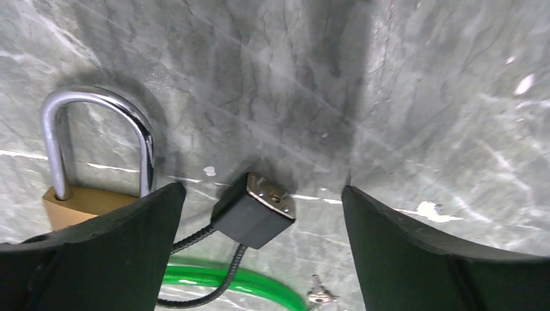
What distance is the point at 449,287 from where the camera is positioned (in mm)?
60

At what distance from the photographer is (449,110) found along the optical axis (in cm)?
12.0

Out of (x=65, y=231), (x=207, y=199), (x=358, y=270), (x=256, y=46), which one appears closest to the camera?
(x=65, y=231)

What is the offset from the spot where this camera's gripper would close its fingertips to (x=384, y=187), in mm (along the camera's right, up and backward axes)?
(66, 1, -3)

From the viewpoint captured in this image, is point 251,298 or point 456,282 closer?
point 456,282

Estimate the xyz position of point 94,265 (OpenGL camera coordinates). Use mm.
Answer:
(-50, -30, -77)

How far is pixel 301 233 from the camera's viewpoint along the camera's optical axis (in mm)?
181

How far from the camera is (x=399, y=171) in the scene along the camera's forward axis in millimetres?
144

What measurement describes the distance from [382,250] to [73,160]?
0.487ft

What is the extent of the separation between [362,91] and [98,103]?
10.4 cm

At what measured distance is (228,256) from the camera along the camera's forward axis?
0.200 metres

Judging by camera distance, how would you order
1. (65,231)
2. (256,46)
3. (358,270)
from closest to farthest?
(65,231) < (256,46) < (358,270)

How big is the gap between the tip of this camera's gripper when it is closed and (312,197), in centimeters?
2.9

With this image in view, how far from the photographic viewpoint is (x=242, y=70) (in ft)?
0.357

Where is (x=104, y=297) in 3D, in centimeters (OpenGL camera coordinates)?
(-5.0, -4.2, -8.2)

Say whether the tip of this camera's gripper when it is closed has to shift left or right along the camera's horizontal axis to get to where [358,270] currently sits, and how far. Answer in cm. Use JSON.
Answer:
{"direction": "right", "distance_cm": 4.4}

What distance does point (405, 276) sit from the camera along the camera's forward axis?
0.262 feet

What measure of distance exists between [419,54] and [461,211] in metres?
0.111

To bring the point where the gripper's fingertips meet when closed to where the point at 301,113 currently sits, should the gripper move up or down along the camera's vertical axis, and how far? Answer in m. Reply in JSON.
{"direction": "up", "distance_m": 0.037}

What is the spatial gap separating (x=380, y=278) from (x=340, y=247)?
0.095 m

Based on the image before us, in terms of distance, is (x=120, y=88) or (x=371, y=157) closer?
(x=120, y=88)

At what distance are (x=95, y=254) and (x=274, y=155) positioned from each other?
0.271 feet

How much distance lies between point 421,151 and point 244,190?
3.44 inches

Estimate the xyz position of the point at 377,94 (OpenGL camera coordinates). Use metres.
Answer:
(0.043, 0.026, -0.115)

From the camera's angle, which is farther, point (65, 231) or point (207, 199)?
point (207, 199)

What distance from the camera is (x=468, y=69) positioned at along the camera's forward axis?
0.355 feet

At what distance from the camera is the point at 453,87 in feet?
0.372
